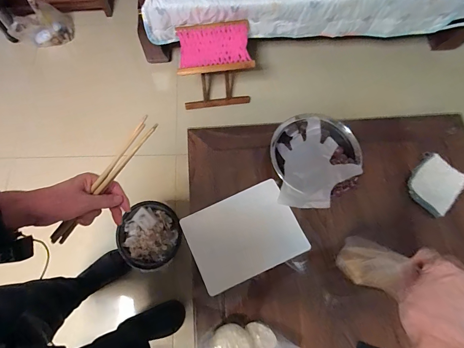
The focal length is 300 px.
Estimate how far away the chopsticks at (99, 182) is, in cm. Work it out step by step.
Edges: (146, 125), (53, 243)
Physical size ≈ 22.3 cm
Apparent size = sqrt((146 - 53)^2 + (243 - 125)^2) = 150 px
Depth = focal length * physical size / apparent size = 300 * 22.3 / 150 = 44.6 cm
